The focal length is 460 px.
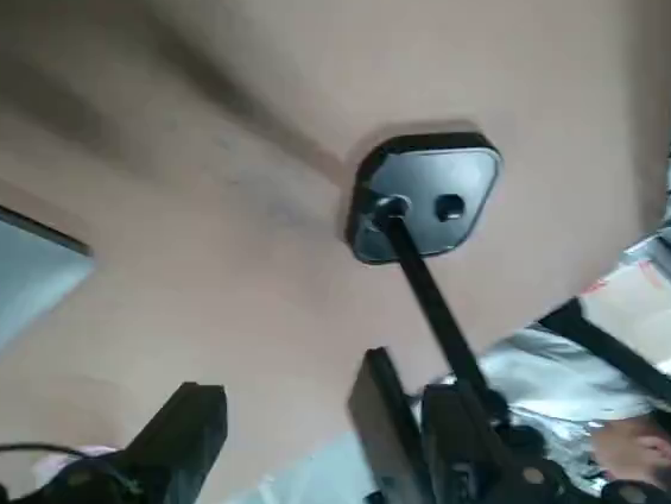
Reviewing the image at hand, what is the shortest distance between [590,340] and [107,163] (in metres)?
0.885

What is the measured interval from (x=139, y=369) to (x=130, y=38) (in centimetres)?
30.8

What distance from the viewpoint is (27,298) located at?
317 millimetres

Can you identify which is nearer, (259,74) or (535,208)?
(259,74)

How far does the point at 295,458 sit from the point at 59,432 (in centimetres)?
39.3

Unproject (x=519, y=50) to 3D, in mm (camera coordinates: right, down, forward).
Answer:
(128, -141, 311)

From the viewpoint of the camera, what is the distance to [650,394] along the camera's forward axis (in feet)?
2.665

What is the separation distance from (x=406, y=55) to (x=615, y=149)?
0.273 meters

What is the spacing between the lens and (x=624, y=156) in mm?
446

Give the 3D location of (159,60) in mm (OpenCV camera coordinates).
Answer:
(-92, -101, 243)

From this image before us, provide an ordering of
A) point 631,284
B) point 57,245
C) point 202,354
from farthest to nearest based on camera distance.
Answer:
point 631,284, point 202,354, point 57,245

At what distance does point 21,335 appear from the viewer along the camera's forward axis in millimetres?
355

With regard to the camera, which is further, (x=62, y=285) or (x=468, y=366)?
(x=62, y=285)

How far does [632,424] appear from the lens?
85.1cm

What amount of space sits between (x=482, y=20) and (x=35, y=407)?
0.484 metres

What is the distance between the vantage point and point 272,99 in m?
0.280

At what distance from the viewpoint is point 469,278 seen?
0.521m

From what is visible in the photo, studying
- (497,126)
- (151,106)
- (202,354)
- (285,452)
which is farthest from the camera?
(285,452)

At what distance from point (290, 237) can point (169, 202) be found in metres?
0.100

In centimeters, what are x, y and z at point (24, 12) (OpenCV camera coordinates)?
(-13.9, -10.8, 21.0)

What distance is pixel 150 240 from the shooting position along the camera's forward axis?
0.329m

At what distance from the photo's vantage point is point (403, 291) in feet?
1.614
